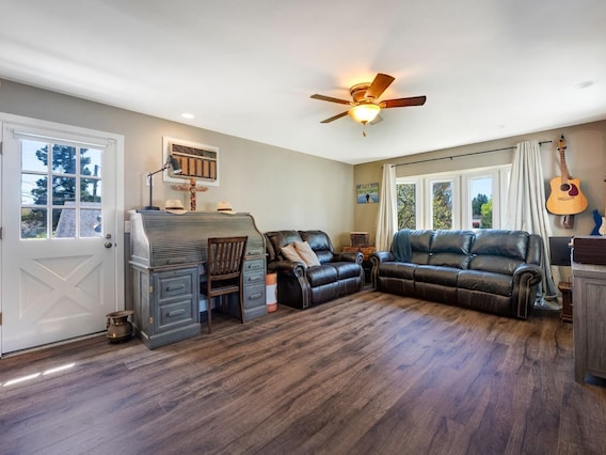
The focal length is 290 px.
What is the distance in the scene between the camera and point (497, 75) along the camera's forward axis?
243cm

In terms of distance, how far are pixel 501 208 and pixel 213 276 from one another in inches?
173

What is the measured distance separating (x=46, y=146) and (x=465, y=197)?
221 inches

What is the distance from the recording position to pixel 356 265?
4.59 metres

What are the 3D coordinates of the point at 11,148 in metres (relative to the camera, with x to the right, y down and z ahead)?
(-2.57, -0.69, 2.58)

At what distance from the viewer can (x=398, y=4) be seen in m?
1.64

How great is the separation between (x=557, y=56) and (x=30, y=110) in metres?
4.47

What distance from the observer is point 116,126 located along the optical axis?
313 cm

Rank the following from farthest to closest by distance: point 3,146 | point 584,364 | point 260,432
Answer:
point 3,146 > point 584,364 > point 260,432

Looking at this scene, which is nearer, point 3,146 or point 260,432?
point 260,432

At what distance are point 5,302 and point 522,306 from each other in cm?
518

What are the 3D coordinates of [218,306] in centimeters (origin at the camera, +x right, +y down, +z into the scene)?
(-112, 104, 383)

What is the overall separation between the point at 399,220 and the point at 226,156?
11.5 ft

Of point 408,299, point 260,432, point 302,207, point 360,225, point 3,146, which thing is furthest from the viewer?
point 360,225

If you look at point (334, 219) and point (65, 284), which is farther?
point (334, 219)

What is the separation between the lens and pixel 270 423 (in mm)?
1647

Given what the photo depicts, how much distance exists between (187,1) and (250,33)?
1.35 feet

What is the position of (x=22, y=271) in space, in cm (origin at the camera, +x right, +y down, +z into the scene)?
(-253, 40, 263)

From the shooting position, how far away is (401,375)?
2133mm

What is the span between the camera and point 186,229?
3.12 metres

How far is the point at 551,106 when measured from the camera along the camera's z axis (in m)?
3.10

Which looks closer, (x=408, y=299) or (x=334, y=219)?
(x=408, y=299)

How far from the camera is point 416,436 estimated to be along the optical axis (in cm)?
152
